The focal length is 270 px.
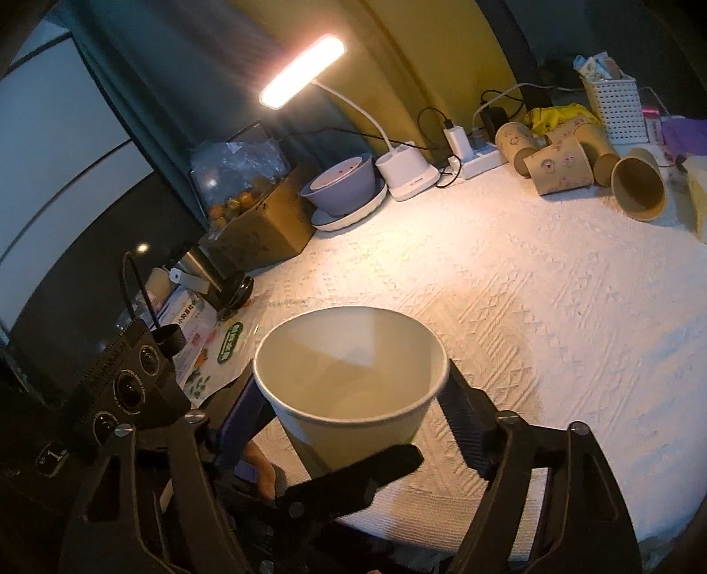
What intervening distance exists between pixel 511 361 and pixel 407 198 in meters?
0.372

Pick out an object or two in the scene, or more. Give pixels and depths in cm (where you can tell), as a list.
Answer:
- cup [349,380]: 12.9 cm
- power strip [477,159]: 39.4 cm
- cardboard box [256,221]: 49.2 cm
- white basket [614,106]
- lit desk lamp [305,71]: 29.8 cm
- plate [352,218]: 49.7 cm

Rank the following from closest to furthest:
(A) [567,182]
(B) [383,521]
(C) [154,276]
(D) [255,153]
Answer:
(B) [383,521] → (A) [567,182] → (C) [154,276] → (D) [255,153]

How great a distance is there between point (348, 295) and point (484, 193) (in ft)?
0.844

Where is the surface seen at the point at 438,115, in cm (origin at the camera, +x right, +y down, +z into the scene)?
(16.7, -32.7, 41.6)

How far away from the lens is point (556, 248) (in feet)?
0.716

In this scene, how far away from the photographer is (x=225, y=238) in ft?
1.769

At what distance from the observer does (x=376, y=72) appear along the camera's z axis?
0.366 meters

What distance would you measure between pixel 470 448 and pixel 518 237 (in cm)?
26.9

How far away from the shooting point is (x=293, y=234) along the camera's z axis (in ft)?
1.745

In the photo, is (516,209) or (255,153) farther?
(255,153)

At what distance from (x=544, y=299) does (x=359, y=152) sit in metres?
0.481

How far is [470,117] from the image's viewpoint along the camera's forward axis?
0.400 metres

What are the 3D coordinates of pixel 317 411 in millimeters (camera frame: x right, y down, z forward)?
(-15, 58, 118)

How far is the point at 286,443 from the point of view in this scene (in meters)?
0.233

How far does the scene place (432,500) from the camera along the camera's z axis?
137mm

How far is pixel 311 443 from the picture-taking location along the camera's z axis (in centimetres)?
8.3

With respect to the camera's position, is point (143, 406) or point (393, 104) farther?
point (393, 104)
